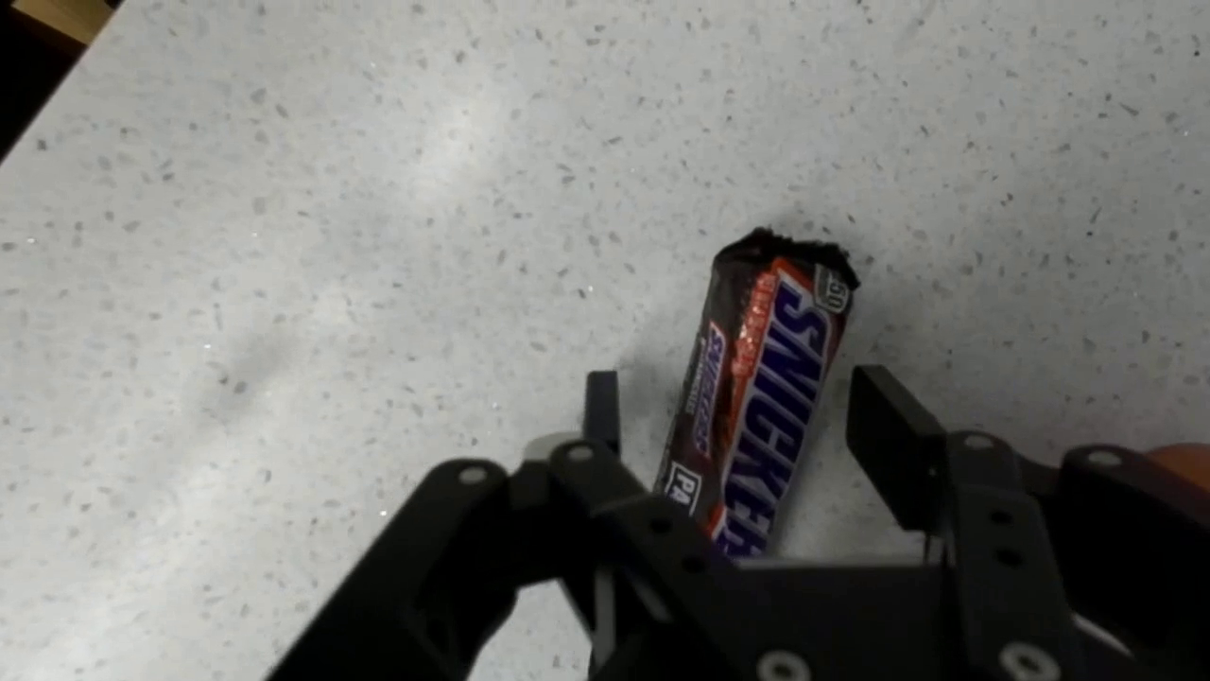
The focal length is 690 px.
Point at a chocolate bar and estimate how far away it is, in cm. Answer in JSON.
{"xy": [769, 377], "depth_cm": 15.5}
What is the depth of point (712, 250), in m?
0.183
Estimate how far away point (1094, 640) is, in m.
0.075
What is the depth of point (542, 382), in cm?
18.2
